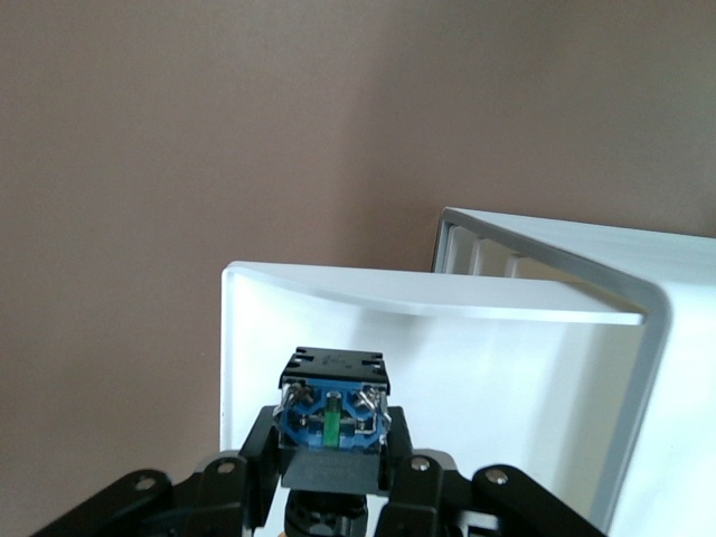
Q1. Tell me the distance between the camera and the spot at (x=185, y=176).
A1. The spot at (x=185, y=176) lies at roughly 39.6 centimetres from the camera.

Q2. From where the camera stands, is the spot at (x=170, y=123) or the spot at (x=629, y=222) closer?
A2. Between the spot at (x=170, y=123) and the spot at (x=629, y=222), the one that comes first in depth is the spot at (x=170, y=123).

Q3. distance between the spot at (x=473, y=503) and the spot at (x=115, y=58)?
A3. Straight-line distance, the spot at (x=473, y=503) to the spot at (x=115, y=58): 42.1 centimetres.

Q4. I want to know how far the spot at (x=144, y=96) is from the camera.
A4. Looking through the camera, the spot at (x=144, y=96) is about 37.4 centimetres away.

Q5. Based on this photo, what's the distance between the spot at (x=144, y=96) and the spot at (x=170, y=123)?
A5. The distance from the spot at (x=144, y=96) to the spot at (x=170, y=123) is 2.9 centimetres.

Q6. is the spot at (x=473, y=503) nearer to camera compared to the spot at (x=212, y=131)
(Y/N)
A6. Y.

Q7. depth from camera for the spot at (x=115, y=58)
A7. From the viewpoint of this photo, the spot at (x=115, y=58) is 36.3 centimetres away.

